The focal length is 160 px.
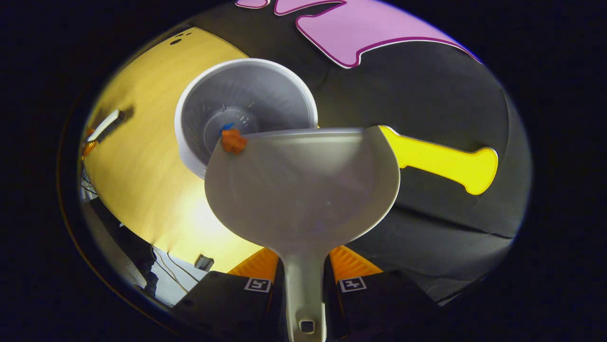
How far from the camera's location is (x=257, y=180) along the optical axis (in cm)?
17.7

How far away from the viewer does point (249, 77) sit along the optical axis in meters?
0.209

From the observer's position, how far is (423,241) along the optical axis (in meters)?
0.431

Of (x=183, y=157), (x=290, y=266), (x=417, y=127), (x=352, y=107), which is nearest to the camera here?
(x=290, y=266)

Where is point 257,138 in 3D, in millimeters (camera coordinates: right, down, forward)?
(-61, -54, 188)

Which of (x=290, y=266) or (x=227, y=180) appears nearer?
(x=290, y=266)

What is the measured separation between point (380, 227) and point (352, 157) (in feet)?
1.837

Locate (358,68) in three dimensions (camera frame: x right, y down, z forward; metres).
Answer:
(0.092, -0.204, 0.185)

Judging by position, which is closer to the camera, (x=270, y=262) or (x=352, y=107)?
(x=270, y=262)

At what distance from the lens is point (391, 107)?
21.7cm

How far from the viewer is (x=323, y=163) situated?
181mm

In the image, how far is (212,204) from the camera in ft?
0.408

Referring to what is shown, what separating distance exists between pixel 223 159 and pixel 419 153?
352 mm

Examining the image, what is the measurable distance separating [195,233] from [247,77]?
51.0cm

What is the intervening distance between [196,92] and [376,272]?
31.8 cm

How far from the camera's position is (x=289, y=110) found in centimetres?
27.4

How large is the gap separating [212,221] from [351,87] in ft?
1.809

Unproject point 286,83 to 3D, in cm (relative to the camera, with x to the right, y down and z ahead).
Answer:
(-3.3, -19.1, 23.5)

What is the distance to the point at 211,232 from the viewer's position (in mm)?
398

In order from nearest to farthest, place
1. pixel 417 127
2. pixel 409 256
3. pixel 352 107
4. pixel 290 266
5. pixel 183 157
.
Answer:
pixel 290 266
pixel 183 157
pixel 417 127
pixel 352 107
pixel 409 256

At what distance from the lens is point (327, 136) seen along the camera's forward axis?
18.2cm

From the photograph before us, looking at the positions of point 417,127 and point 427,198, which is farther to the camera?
point 427,198

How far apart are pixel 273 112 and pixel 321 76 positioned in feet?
0.458
